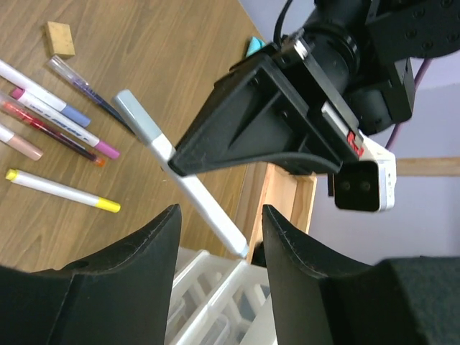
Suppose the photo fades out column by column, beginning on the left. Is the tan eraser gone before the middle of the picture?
yes

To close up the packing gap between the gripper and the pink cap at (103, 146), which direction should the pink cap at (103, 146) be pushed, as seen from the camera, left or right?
right

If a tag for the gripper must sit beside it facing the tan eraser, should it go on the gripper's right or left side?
left

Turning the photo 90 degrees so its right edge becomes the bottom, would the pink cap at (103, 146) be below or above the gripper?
above

